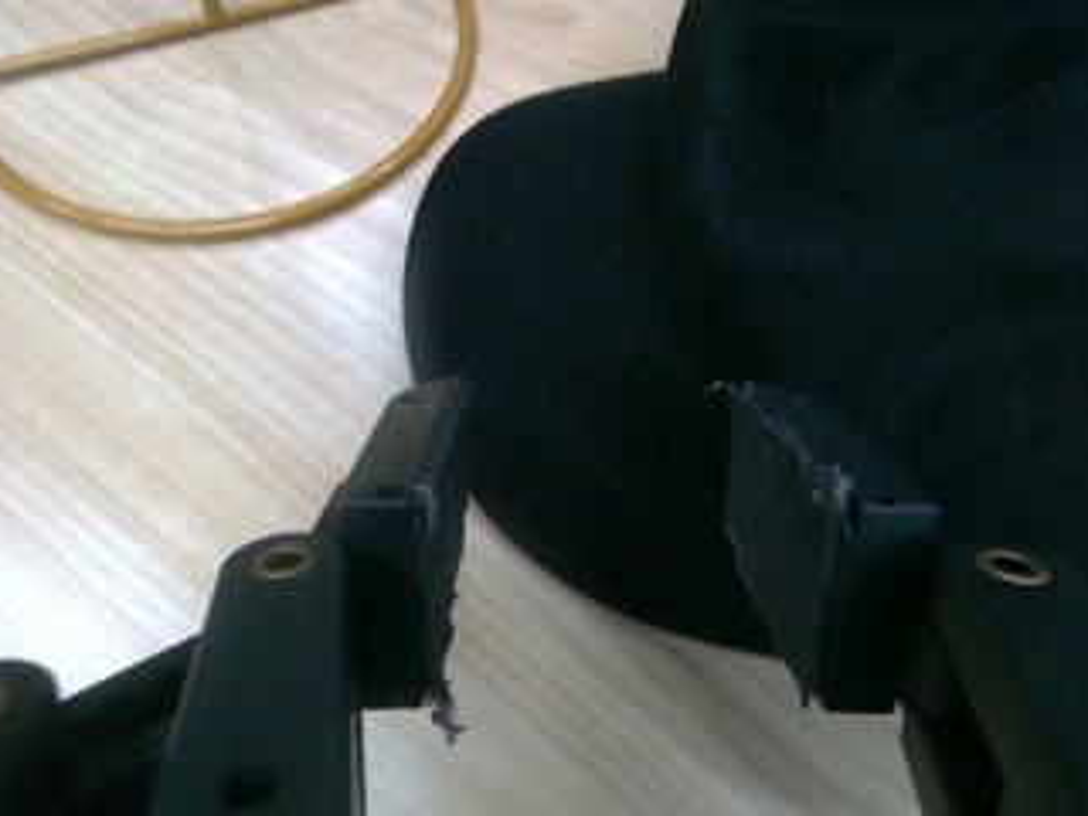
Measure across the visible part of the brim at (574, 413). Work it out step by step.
Physical span ≈ 13.2 cm
Endpoints: (516, 106), (610, 604)
Apparent span = √((610 - 516)² + (604 - 106)²) = 507 px
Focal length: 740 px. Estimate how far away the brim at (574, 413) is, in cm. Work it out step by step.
Distance from the camera = focal length · physical span / apparent span = 740 · 13.2 / 507 = 19.3 cm
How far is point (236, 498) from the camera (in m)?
0.173
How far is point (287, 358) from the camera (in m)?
0.187
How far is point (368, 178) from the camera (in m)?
0.207
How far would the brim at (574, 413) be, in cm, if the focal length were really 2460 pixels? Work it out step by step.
Distance from the camera = focal length · physical span / apparent span = 2460 · 13.2 / 507 = 64.0 cm
